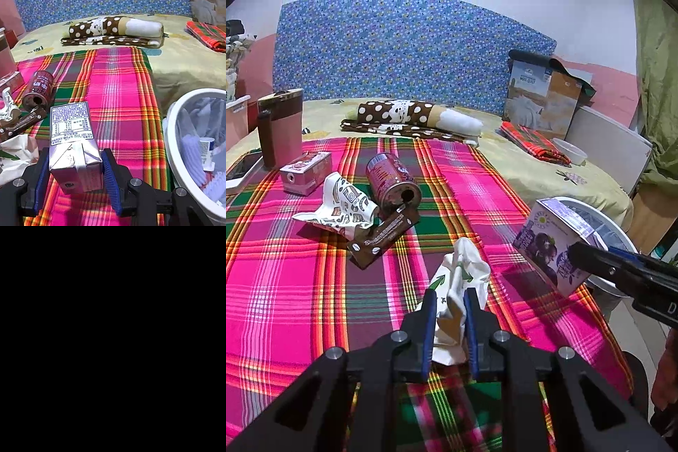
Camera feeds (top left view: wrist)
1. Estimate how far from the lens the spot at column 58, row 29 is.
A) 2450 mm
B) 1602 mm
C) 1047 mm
C
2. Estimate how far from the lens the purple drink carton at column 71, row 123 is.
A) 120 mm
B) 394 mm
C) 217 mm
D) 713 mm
A
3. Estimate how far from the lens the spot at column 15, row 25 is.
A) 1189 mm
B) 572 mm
A
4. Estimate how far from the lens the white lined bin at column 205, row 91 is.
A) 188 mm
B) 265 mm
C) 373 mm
B
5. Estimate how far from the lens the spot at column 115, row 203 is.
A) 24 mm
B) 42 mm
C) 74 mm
C
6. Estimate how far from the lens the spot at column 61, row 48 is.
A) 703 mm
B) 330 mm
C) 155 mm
A
